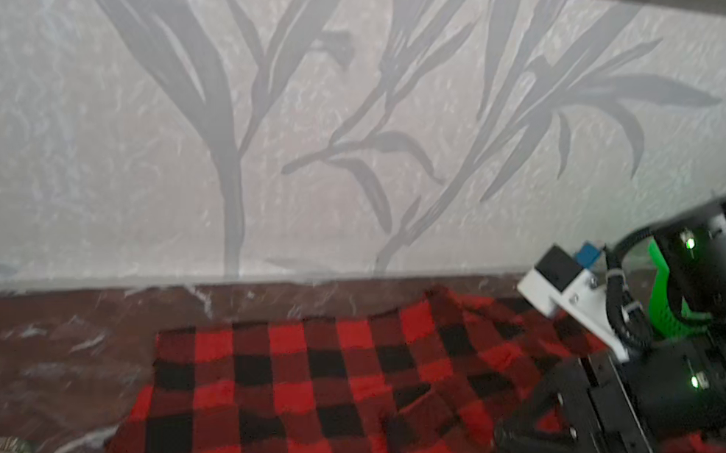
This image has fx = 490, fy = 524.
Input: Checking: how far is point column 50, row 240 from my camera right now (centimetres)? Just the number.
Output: 55.9
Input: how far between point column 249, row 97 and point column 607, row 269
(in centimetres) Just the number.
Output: 38.4
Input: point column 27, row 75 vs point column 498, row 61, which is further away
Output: point column 498, row 61
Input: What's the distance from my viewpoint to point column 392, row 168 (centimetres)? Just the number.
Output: 63.1
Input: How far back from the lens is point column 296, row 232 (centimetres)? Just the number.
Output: 64.2
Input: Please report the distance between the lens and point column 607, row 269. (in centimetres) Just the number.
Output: 38.2
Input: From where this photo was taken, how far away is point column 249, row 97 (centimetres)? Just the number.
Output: 53.9
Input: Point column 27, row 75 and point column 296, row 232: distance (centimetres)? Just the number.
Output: 32.6
